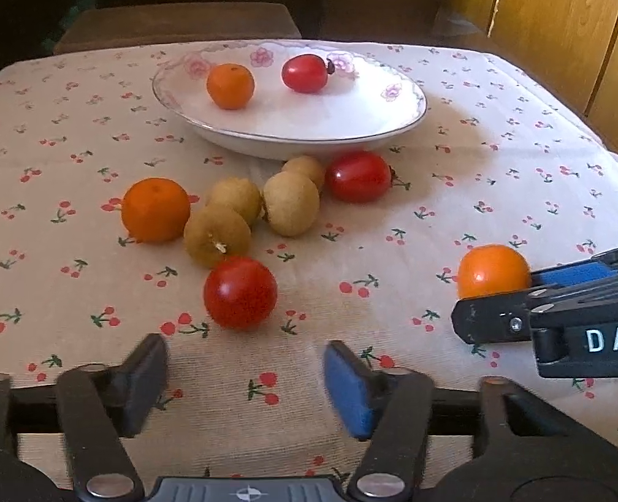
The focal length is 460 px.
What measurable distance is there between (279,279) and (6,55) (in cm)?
53.2

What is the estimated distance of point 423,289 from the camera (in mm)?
213

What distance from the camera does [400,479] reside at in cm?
6.4

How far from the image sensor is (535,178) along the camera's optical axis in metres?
0.30

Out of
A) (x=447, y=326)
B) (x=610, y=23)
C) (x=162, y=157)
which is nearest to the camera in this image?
(x=447, y=326)

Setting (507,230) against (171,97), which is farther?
(171,97)

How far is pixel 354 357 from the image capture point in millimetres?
126

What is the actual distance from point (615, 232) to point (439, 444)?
0.725 ft

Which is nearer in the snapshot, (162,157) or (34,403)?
(34,403)

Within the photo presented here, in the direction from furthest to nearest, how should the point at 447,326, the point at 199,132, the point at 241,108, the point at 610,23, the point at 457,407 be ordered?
the point at 610,23, the point at 241,108, the point at 199,132, the point at 447,326, the point at 457,407

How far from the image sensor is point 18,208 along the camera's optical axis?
21.3 cm

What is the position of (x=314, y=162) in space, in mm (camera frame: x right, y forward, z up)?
(3, 238, 46)

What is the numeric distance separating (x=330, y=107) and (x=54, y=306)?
0.24 meters

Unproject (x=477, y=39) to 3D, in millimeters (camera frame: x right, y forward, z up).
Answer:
(491, 1130, 584)

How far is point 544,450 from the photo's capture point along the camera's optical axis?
6.7cm

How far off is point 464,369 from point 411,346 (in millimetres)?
25

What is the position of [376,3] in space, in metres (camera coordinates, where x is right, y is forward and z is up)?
(0.245, 1.354, 0.814)

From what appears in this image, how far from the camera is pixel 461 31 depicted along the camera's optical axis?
120.0 centimetres

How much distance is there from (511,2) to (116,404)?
121.5cm

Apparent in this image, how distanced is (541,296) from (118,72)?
0.39m

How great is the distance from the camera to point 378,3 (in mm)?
1356

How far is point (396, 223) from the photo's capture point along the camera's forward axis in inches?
9.68
